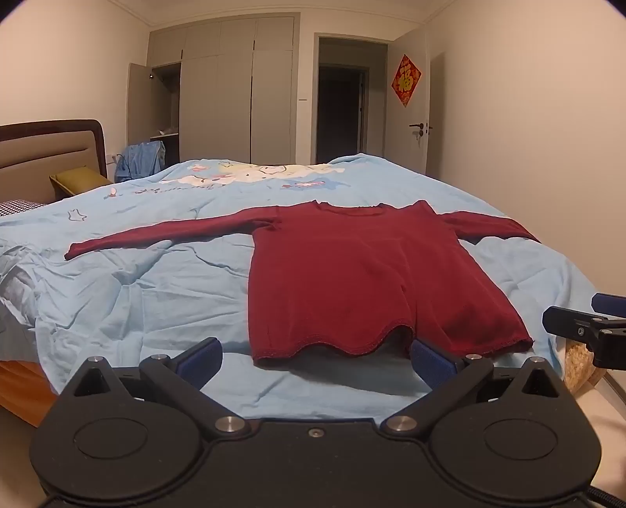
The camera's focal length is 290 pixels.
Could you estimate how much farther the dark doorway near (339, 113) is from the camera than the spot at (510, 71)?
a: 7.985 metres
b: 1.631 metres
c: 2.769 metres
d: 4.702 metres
c
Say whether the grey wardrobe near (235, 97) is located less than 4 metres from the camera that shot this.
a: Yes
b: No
a
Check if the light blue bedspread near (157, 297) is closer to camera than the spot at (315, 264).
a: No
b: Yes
b
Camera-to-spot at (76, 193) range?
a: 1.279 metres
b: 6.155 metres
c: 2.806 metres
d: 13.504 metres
a
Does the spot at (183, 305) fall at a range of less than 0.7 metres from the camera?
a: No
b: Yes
b
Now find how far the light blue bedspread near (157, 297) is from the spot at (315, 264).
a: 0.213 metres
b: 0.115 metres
a
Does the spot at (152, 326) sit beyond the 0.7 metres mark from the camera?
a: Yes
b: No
b
